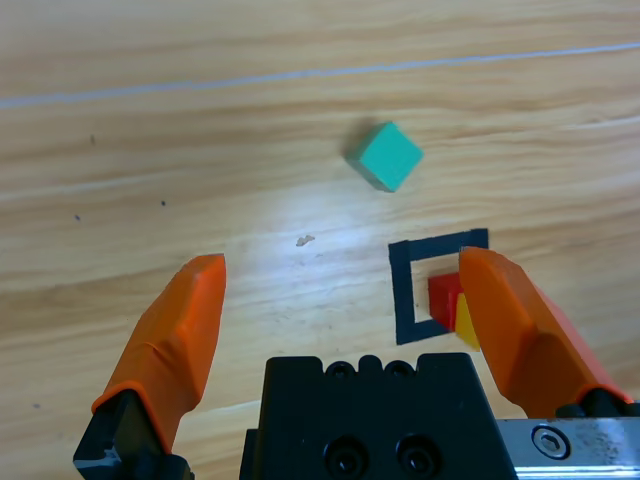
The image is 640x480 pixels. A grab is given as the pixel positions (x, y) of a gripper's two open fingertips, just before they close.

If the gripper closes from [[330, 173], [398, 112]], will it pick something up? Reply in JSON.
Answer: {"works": true}

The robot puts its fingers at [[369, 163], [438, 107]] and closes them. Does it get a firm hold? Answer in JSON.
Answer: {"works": false, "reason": "finger_hits_object"}

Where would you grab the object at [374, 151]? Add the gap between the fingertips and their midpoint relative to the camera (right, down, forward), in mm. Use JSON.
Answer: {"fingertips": [[338, 123], [417, 187]], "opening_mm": 90, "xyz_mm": [52, -74, 337]}

